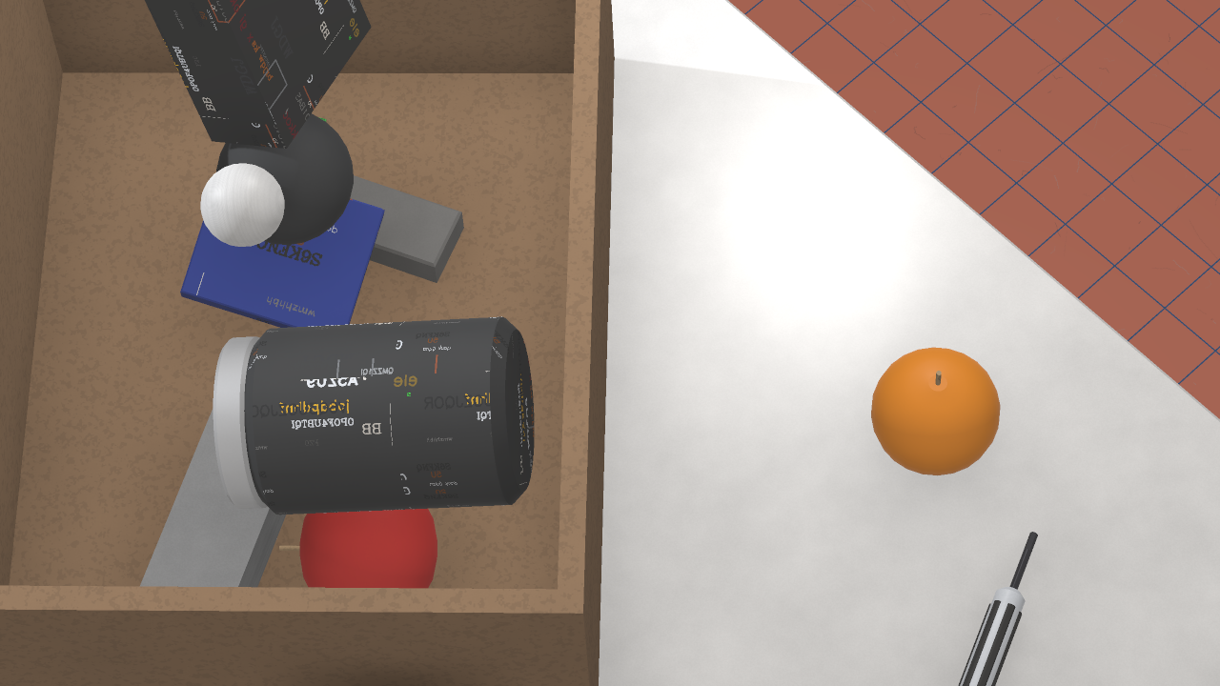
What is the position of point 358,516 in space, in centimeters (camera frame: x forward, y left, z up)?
(188.6, 11.8, -8.2)

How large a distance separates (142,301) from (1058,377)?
0.462m

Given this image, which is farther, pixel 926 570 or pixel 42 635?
pixel 926 570

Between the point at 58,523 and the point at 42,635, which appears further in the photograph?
the point at 58,523

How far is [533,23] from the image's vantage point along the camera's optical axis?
204.6 centimetres

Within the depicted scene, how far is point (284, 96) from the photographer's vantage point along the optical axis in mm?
1911

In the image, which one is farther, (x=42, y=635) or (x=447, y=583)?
(x=447, y=583)

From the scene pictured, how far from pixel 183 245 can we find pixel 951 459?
411 mm

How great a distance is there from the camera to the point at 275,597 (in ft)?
5.774

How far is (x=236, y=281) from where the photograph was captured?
6.514 ft

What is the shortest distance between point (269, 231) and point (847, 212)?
31.6 cm

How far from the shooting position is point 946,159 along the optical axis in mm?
2812

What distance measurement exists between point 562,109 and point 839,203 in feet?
0.501

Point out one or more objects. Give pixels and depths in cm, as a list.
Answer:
- ball (242, 205): 189.1 cm

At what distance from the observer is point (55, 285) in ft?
6.674

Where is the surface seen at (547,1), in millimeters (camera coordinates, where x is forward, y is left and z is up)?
(2029, 32, 173)

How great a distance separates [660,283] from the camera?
79.82 inches

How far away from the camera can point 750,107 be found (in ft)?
6.814
